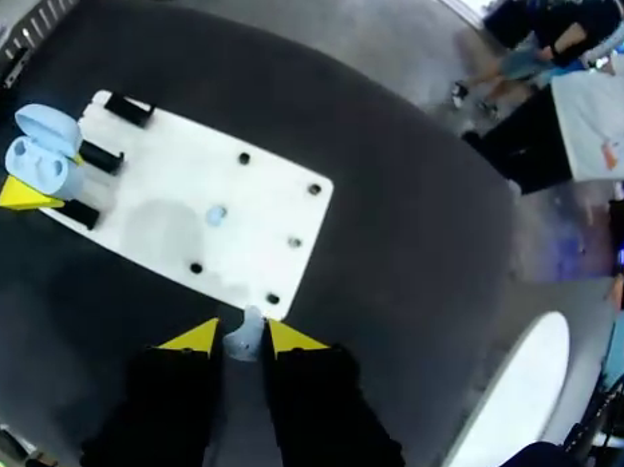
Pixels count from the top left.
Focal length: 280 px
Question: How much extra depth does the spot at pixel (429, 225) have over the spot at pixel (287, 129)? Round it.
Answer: 2 in

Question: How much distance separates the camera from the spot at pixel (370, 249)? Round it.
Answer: 13 in

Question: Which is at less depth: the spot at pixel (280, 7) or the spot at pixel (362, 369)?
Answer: the spot at pixel (362, 369)

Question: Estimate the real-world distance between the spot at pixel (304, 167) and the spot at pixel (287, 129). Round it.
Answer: 2 in

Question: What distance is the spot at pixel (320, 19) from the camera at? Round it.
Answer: 48 in

